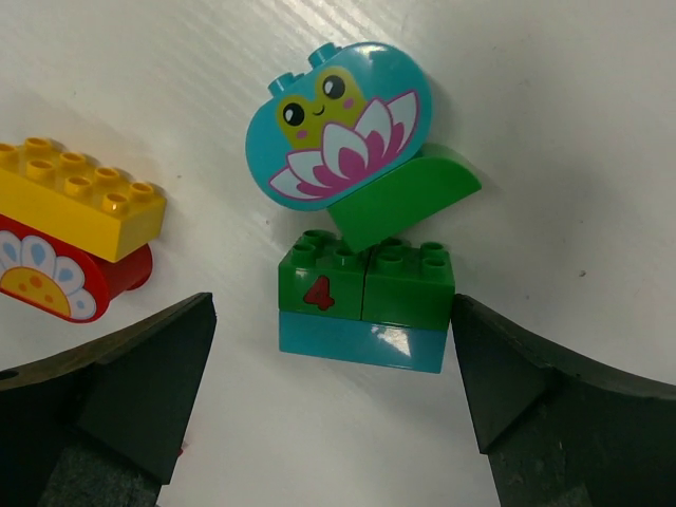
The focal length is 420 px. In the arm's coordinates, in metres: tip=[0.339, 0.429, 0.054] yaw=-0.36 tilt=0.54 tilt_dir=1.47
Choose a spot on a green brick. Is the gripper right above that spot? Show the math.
Green brick: at (409, 290)
Going straight down, the gripper lands at: (332, 299)
Error right in the image ≈ 0.028 m
Error up in the image ≈ 0.005 m
Image right, in the arm's axes = (cos(yaw), sin(yaw)) = (cos(-0.36), sin(-0.36)) = (0.936, -0.352)
Image up, in the arm's axes = (-sin(yaw), cos(yaw)) = (0.352, 0.936)
Move = error right × image right + error up × image up = 0.028 × (0.936, -0.352) + 0.005 × (0.352, 0.936) = (0.028, -0.005) m
Goal = tip + move = (0.339, 0.429) + (0.028, -0.005) = (0.367, 0.424) m
Distance to move = √(0.028² + (-0.005)²) = 0.028 m
Lined up (within 0.02 m)? 0.028 ≥ 0.02, so no
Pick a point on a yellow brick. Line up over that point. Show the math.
Yellow brick: at (80, 203)
Going straight down, the gripper lands at: (332, 299)
Error right in the image ≈ -0.095 m
Error up in the image ≈ 0.034 m
Image right, in the arm's axes = (cos(yaw), sin(yaw)) = (cos(-0.36), sin(-0.36)) = (0.936, -0.352)
Image up, in the arm's axes = (-sin(yaw), cos(yaw)) = (0.352, 0.936)
Move = error right × image right + error up × image up = -0.095 × (0.936, -0.352) + 0.034 × (0.352, 0.936) = (-0.077, 0.065) m
Goal = tip + move = (0.339, 0.429) + (-0.077, 0.065) = (0.262, 0.494) m
Distance to move = √((-0.077)² + 0.065²) = 0.101 m
Lined up before the move (within 0.02 m)? 0.101 ≥ 0.02, so no
